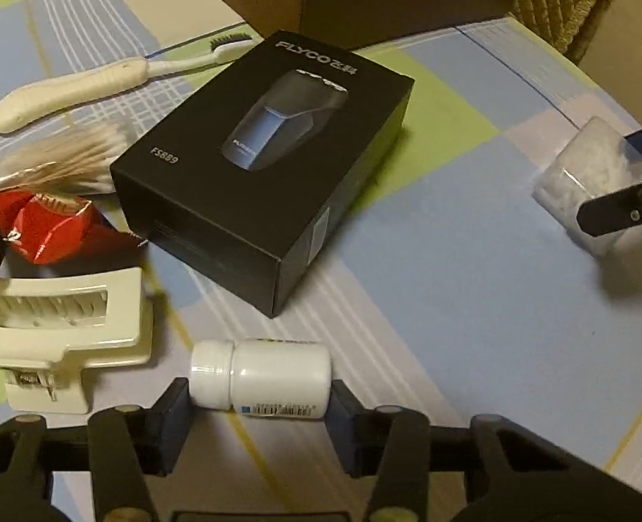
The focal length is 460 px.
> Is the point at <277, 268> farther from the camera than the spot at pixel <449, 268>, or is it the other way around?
The spot at pixel <449, 268>
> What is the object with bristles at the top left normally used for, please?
Brushing teeth.
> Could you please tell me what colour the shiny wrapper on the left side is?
The shiny wrapper is red.
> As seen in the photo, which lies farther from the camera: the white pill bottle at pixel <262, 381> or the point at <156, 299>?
The point at <156, 299>
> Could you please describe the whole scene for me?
Several small household items are spread over a patterned cloth in blue, green and pale tones, including a black FLYCO box, a toothbrush, a bundle of cotton swabs and a red wrapper. A white bottle lies on its side between the dark jaws of a gripper at the bottom, with a cream plastic object to its left. On the right, another dark gripper-like part is next to a clear packet with whitish contents.
